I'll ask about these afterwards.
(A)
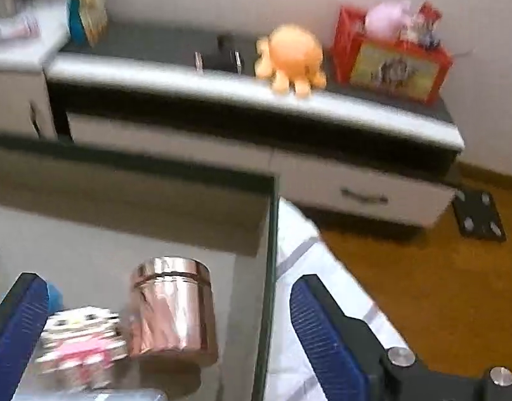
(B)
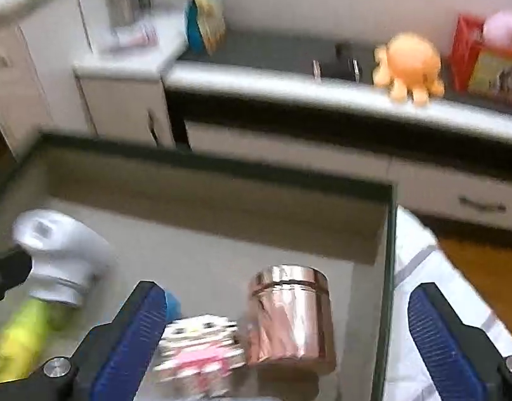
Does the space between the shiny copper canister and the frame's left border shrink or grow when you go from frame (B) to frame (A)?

shrink

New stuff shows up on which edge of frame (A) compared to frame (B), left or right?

right

